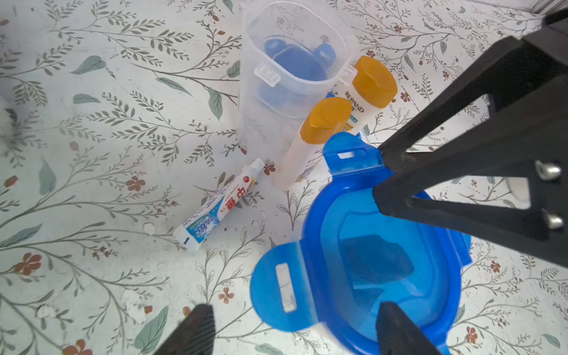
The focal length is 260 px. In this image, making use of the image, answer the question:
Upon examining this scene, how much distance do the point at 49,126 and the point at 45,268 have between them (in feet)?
0.39

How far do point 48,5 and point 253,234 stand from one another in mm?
317

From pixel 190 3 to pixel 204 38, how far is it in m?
0.06

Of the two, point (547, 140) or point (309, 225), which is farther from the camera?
point (309, 225)

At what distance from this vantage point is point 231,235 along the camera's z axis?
25.7 centimetres

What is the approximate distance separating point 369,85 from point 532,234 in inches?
6.08

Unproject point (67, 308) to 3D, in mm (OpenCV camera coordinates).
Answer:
(-162, 92, 216)

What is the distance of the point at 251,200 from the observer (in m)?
0.27

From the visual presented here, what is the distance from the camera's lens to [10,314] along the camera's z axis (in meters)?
0.21

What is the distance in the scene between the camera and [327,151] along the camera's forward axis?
5.76 inches

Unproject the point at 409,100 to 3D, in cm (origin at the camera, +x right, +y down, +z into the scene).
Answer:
(18.2, -10.4, 36.3)

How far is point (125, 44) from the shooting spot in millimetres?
298

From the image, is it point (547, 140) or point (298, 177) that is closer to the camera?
point (547, 140)

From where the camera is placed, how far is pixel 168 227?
9.77 inches

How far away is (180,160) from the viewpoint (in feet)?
0.89

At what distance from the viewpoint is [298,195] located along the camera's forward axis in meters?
0.28

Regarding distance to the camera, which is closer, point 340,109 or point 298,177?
point 340,109
